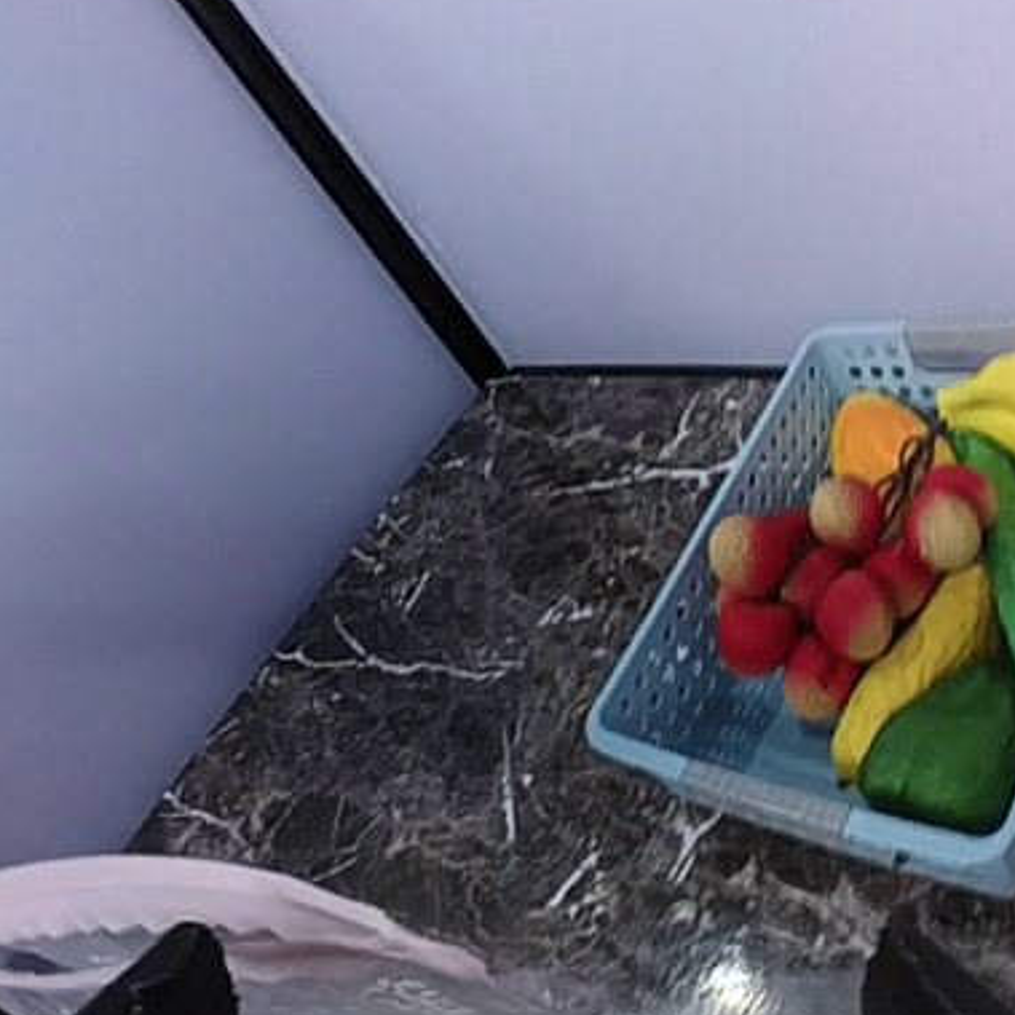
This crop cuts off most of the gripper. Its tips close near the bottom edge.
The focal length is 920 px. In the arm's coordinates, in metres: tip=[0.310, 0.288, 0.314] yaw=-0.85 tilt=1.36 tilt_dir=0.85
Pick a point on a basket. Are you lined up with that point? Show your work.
Basket: at (721, 737)
Going straight down, the gripper lands: below the picture
Error right in the picture ~ -0.069 m
Error up in the picture ~ 0.253 m
Picture right, in the arm's axes = (cos(yaw), sin(yaw)) = (cos(-0.85), sin(-0.85)) = (0.660, -0.751)
Picture up, in the arm's axes = (-sin(yaw), cos(yaw)) = (0.751, 0.660)
Move = error right * picture right + error up * picture up = -0.069 * (0.660, -0.751) + 0.253 * (0.751, 0.660) = (0.144, 0.219) m
Target = tip + move = (0.310, 0.288) + (0.144, 0.219) = (0.454, 0.507) m
Distance to move = sqrt(0.144**2 + 0.219**2) = 0.262 m
Lined up (within 0.02 m)? 0.262 >= 0.02, so no
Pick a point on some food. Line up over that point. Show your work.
Food: at (954, 630)
Going straight down, the gripper lands: below the picture
Error right in the picture ~ 0.065 m
Error up in the picture ~ 0.230 m
Picture right, in the arm's axes = (cos(yaw), sin(yaw)) = (cos(-0.85), sin(-0.85)) = (0.660, -0.751)
Picture up, in the arm's axes = (-sin(yaw), cos(yaw)) = (0.751, 0.660)
Move = error right * picture right + error up * picture up = 0.065 * (0.660, -0.751) + 0.230 * (0.751, 0.660) = (0.216, 0.103) m
Target = tip + move = (0.310, 0.288) + (0.216, 0.103) = (0.526, 0.391) m
Distance to move = sqrt(0.216**2 + 0.103**2) = 0.239 m
Lined up before moving (within 0.02 m)? 0.239 >= 0.02, so no
